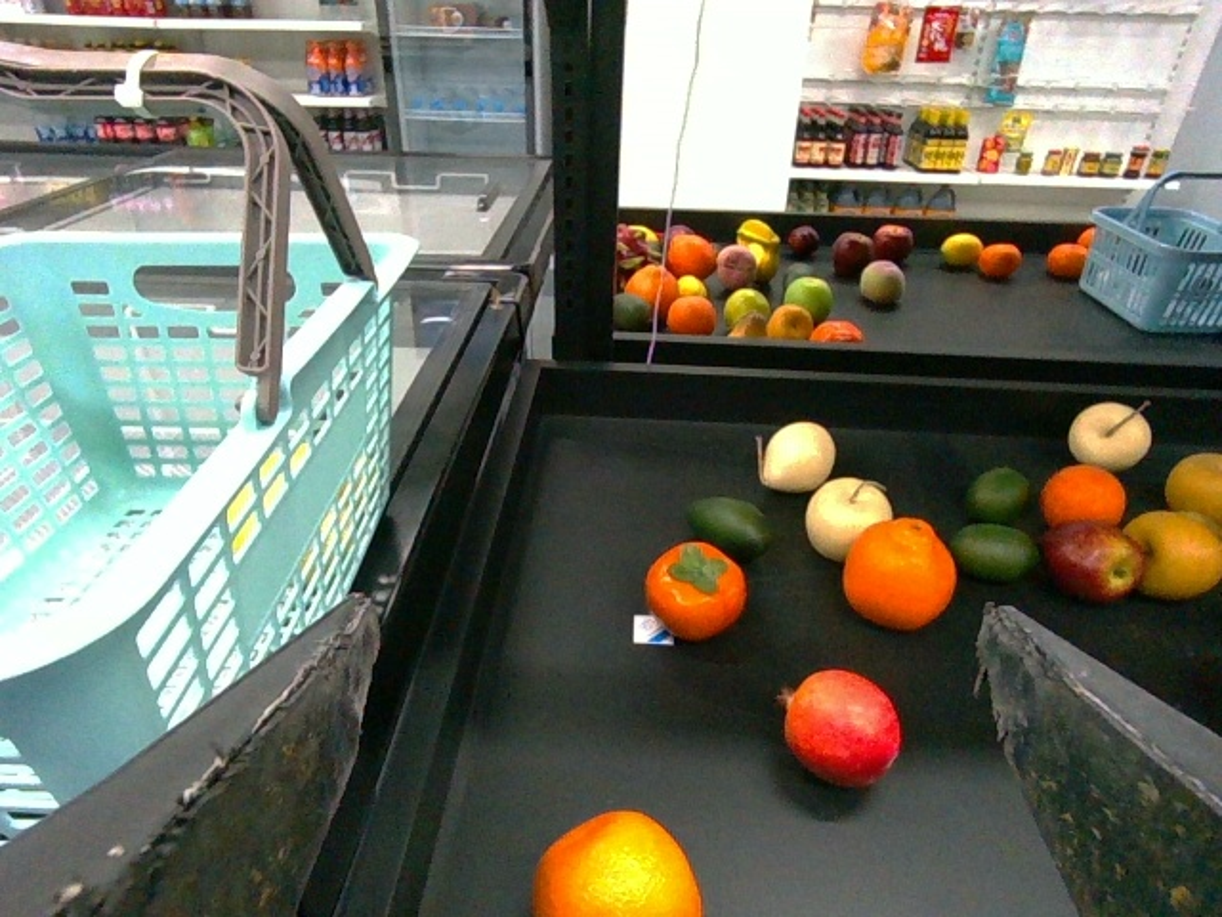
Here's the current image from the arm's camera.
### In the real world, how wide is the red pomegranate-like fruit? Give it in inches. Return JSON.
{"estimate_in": 3.0}

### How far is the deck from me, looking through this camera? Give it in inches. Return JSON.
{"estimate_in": 26.3}

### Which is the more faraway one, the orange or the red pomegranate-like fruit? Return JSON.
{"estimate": "red pomegranate-like fruit"}

